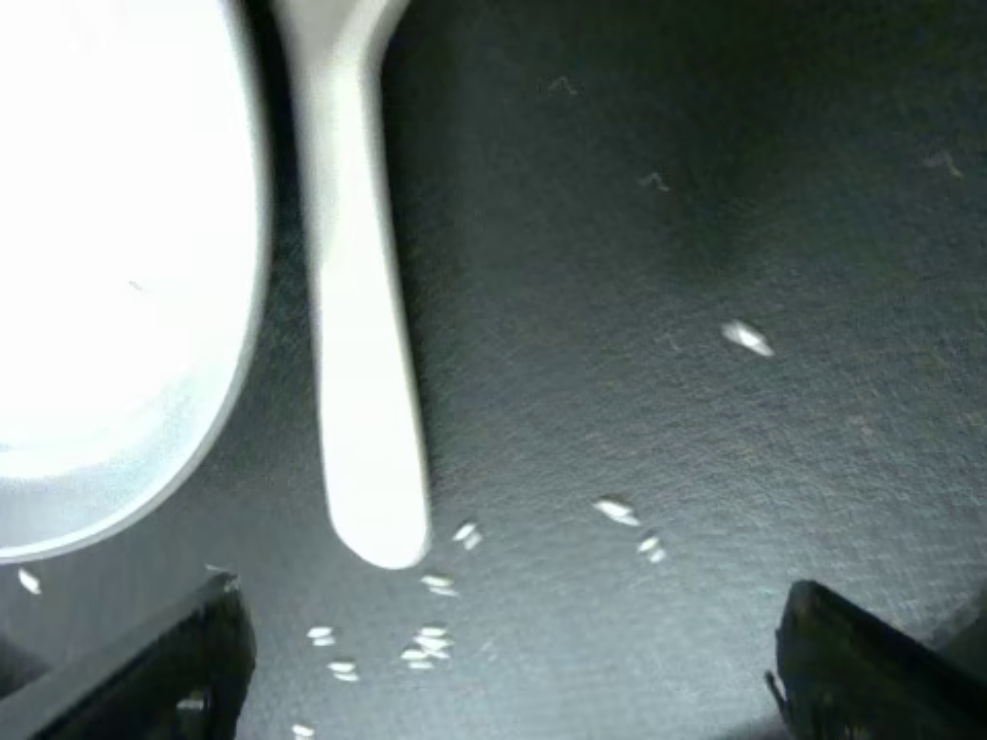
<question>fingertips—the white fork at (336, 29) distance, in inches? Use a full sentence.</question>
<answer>The Euclidean distance from the gripper fingertips to the white fork at (336, 29) is 3.9 inches.</answer>
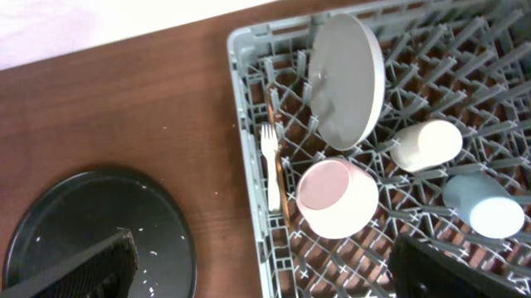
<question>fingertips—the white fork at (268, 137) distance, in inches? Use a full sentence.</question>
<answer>The Euclidean distance from the gripper fingertips to the white fork at (268, 137) is 13.7 inches.</answer>
